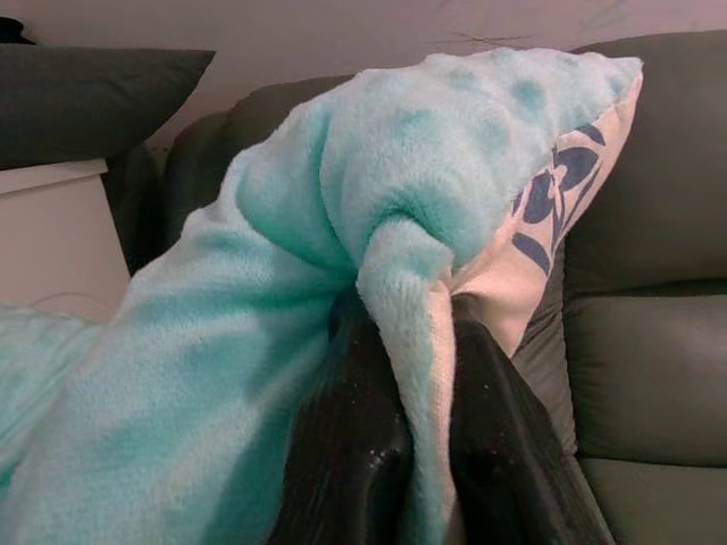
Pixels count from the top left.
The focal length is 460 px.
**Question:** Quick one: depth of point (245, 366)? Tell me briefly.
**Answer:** Close to 0.091 metres.

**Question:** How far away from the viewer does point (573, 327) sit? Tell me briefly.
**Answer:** Close to 0.713 metres.

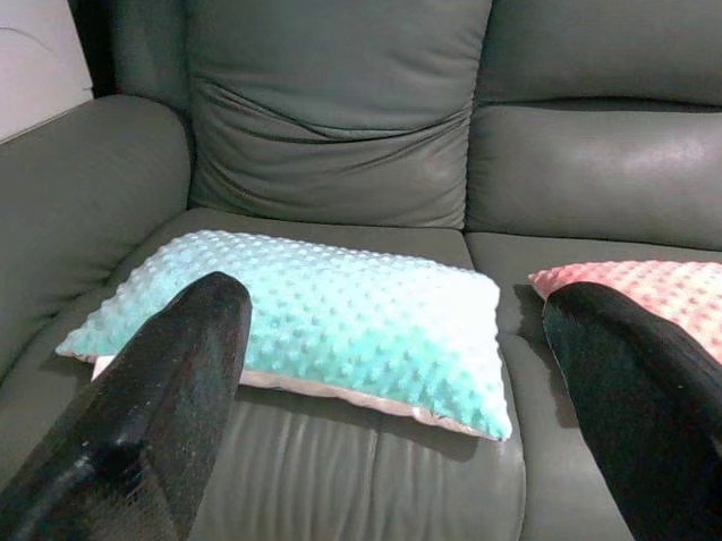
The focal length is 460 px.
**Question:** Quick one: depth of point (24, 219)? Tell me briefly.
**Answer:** Close to 0.567 metres.

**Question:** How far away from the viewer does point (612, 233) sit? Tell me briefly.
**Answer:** Close to 0.839 metres.

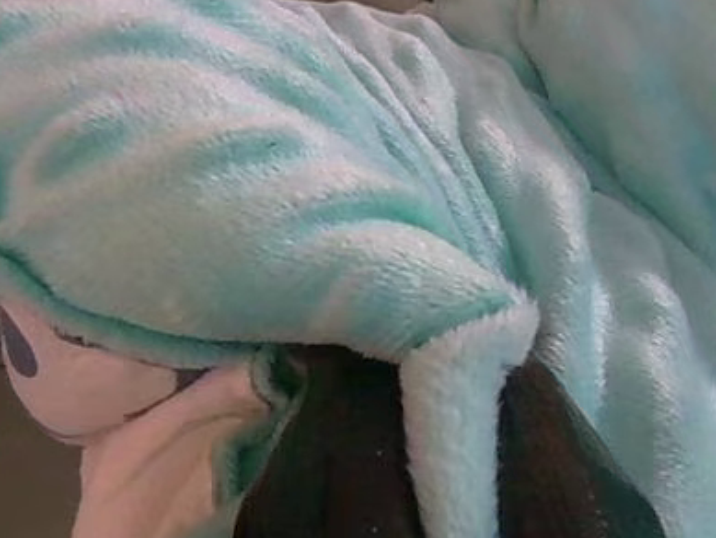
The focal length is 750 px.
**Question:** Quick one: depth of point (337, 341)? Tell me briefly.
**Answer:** Close to 0.076 metres.

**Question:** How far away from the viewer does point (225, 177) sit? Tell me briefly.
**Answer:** Close to 0.081 metres.

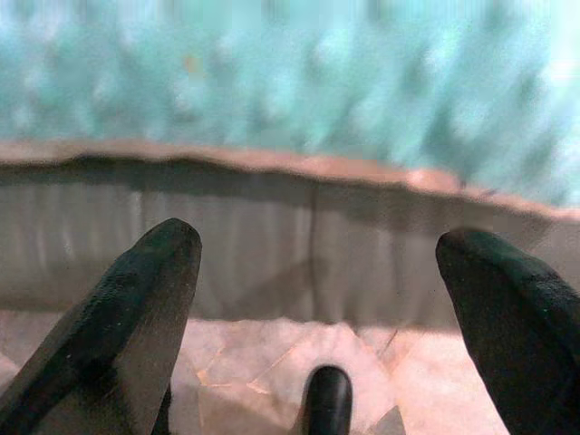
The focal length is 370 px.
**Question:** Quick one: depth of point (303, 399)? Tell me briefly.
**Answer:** Close to 0.633 metres.

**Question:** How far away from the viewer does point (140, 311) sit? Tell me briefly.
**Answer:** Close to 0.063 metres.

